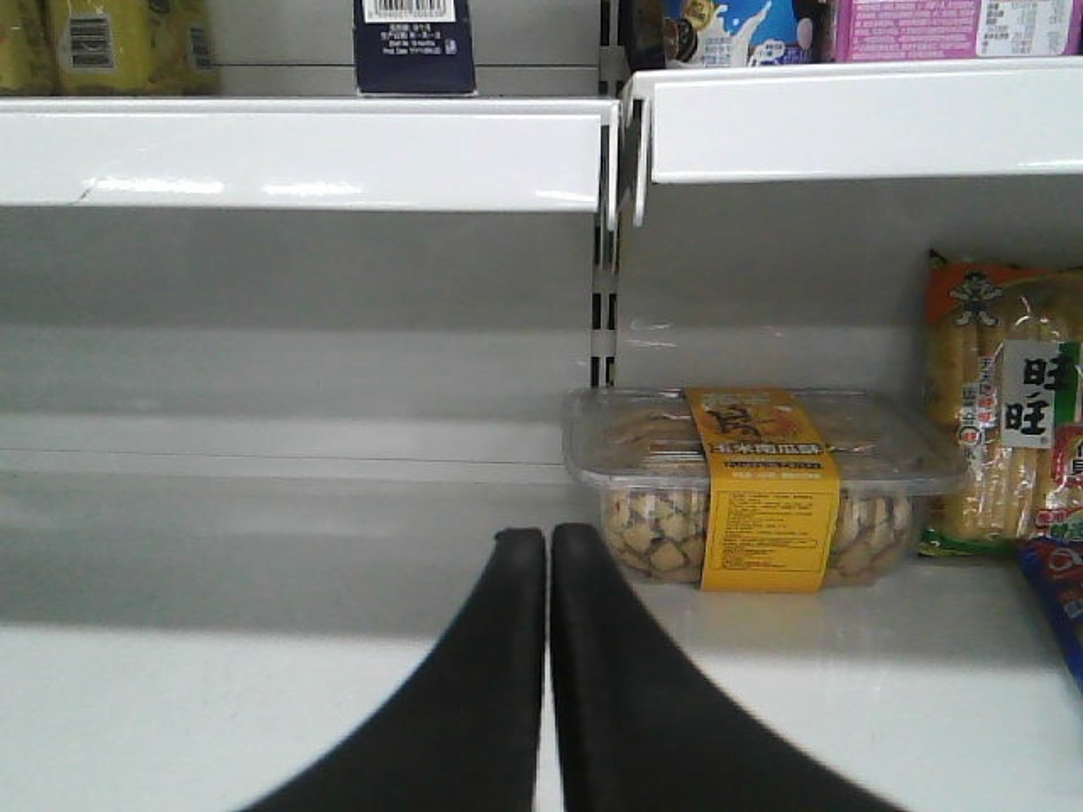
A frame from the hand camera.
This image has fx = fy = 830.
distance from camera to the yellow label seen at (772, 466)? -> 48.0 centimeters
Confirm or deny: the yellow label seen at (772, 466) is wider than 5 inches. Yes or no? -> no
